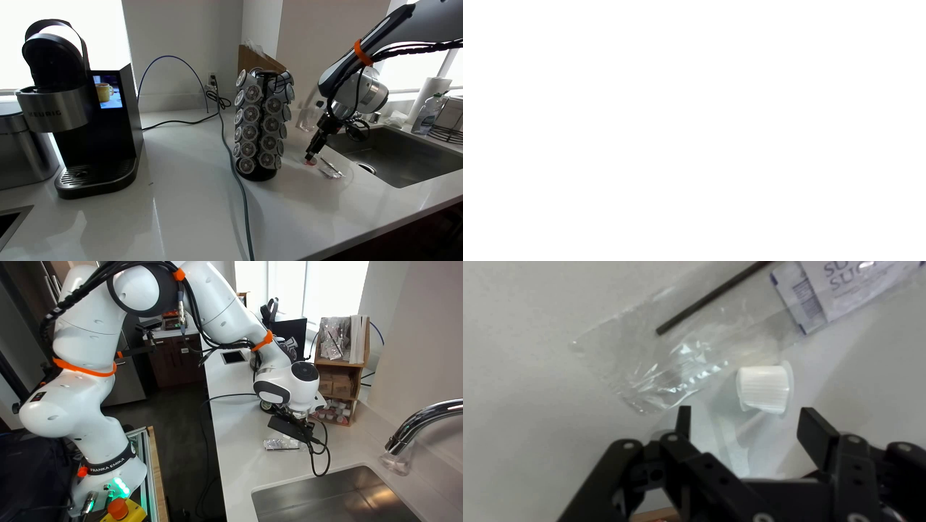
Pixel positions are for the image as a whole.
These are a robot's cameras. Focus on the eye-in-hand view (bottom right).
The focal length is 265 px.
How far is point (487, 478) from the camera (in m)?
0.194
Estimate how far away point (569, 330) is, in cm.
13.3
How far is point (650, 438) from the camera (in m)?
0.193
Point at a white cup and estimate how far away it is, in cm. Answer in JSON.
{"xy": [765, 388], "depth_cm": 14.8}
